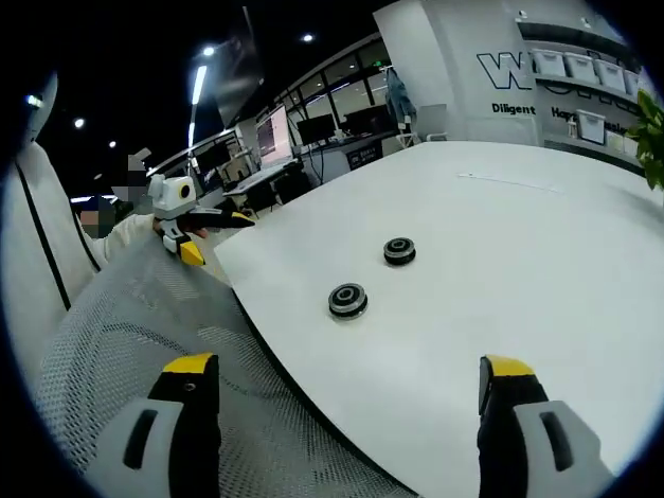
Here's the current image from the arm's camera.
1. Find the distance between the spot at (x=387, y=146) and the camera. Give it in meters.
2.365
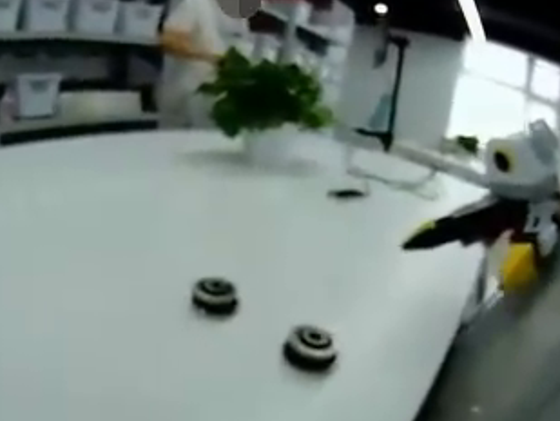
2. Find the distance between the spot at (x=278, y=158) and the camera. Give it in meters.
1.039
